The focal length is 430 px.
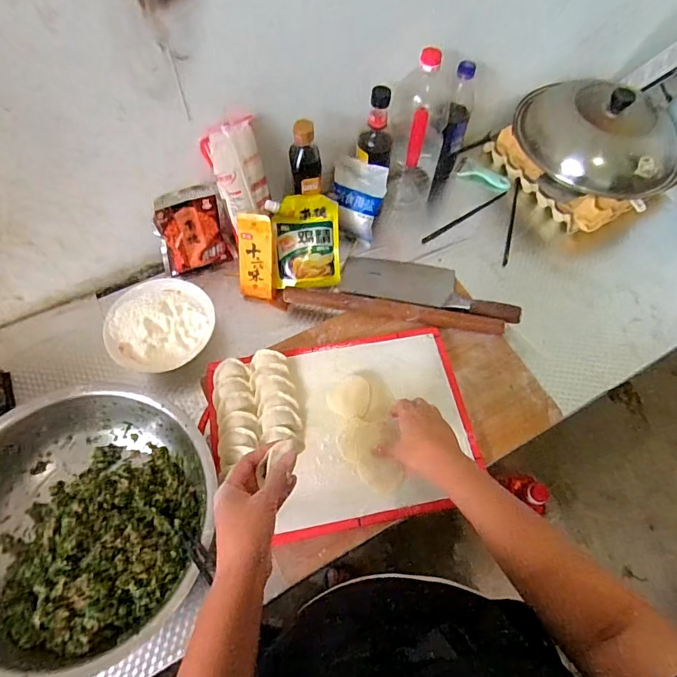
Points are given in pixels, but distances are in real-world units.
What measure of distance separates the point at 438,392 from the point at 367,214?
358mm

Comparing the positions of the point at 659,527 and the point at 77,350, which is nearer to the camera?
the point at 77,350

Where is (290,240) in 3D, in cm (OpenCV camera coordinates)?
(-8.6, -17.5, 77.4)

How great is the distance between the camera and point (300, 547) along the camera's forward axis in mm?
598

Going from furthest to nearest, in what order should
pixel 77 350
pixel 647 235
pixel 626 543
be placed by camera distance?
pixel 626 543 → pixel 647 235 → pixel 77 350

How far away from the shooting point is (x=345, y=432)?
2.107 feet

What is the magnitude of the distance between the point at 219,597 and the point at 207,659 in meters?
0.044

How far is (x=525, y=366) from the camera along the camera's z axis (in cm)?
72.5

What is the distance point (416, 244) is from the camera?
870 millimetres

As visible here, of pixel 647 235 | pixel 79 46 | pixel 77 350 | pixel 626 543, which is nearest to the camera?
pixel 79 46

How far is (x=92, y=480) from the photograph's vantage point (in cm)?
61.9

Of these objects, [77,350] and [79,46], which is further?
[77,350]

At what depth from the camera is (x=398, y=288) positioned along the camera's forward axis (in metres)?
0.793

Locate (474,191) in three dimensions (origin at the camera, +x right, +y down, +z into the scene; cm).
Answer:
(29.1, -31.5, 93.0)

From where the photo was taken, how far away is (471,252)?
0.861 metres

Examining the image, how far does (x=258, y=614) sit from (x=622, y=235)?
35.88 inches

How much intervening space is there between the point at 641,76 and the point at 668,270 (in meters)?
0.458

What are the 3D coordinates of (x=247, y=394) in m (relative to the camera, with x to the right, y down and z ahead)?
(-0.138, 0.085, 0.656)

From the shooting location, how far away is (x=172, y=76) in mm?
582

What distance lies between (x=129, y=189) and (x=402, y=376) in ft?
1.692

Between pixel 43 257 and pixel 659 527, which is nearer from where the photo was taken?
pixel 43 257

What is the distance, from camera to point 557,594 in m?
0.392

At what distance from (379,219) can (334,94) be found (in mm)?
251
